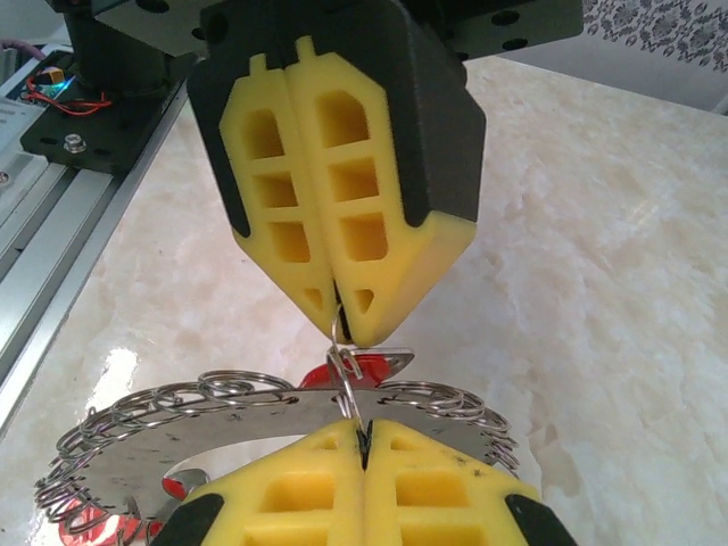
Q: How far is point column 27, row 232 to point column 57, row 367, in centimetres?
A: 9.8
Q: depth check: point column 178, row 102 vs point column 27, row 232, which is farther
A: point column 178, row 102
Q: Tell me how far into the scene point column 337, row 164 sits, measured from the camera. Measure in centimetres.
A: 8.7
Q: What depth does the camera see point column 57, row 367 at, in centimetres?
A: 22.1
Q: What depth does the camera see point column 512, row 225 at, in centimetres?
A: 37.0
Q: Give me the range from the camera to point column 482, row 484. Measure in centimetres.
A: 6.6
Q: Guess how far point column 332, row 476 is from the lens. Measure in centimetres.
A: 7.0
